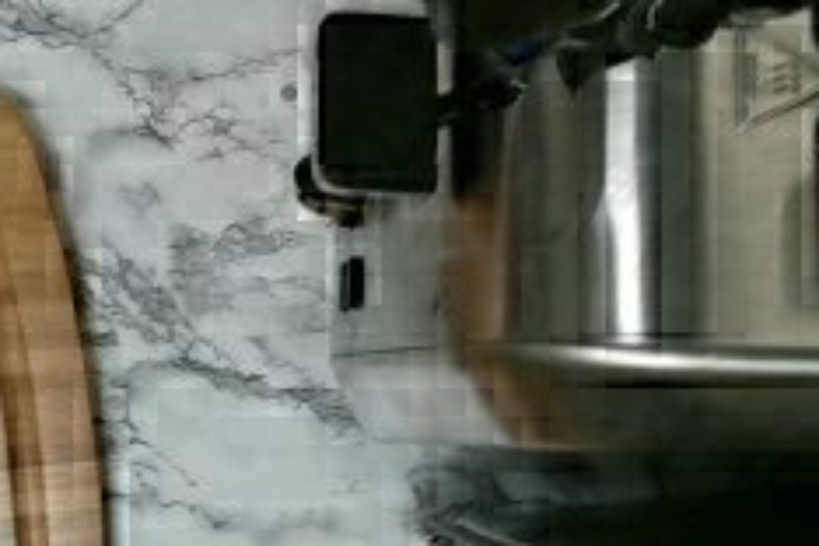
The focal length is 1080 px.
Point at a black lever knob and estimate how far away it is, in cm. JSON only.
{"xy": [379, 103], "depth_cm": 22.7}
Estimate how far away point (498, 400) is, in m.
0.23
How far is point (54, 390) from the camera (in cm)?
34.0
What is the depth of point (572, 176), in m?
0.21
